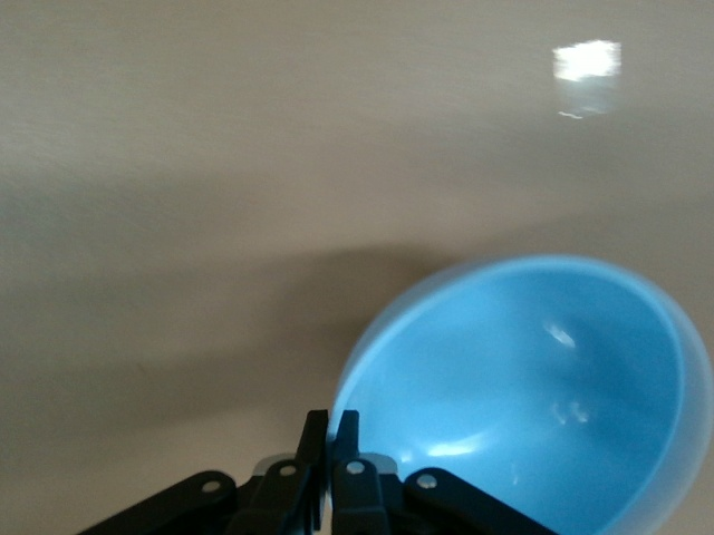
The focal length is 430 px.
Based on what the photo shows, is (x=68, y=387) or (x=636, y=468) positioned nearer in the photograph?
(x=636, y=468)

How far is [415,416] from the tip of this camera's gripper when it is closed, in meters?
0.04

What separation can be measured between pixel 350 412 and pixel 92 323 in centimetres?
12.9

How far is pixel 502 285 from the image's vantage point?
0.17 meters

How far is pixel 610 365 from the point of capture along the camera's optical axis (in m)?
0.18

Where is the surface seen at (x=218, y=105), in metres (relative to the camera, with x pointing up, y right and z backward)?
(0.069, -0.059, -0.179)

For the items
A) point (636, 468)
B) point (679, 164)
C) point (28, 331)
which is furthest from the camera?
point (679, 164)

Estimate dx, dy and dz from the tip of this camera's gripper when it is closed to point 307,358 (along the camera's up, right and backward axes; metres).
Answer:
(0.020, -0.016, -0.050)

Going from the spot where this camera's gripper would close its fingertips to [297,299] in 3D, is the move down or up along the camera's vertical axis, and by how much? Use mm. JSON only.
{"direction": "up", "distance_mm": 50}

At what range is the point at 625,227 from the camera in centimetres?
22.0

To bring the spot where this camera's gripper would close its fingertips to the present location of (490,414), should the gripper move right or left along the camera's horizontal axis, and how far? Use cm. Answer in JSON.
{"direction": "right", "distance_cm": 6.9}

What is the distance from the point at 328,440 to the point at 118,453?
0.14 metres

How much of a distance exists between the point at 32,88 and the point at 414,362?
0.622 ft

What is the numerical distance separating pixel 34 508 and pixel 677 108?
0.38 m

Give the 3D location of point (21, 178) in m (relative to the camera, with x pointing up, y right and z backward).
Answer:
(0.039, -0.140, -0.177)

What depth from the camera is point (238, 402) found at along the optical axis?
0.22m

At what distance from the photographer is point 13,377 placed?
199 millimetres

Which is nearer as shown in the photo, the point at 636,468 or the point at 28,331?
the point at 636,468

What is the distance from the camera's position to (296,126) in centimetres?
18.5

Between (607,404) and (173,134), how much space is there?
0.704ft

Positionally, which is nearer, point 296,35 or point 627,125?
point 296,35

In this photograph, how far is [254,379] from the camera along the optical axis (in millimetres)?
213

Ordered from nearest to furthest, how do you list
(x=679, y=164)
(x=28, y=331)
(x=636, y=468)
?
(x=636, y=468)
(x=28, y=331)
(x=679, y=164)

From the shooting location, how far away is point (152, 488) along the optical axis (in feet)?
0.74

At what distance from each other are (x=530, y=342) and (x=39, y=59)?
0.752 feet

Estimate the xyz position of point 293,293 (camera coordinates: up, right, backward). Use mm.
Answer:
(-10, -31, -203)

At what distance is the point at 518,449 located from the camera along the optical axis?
0.19 meters
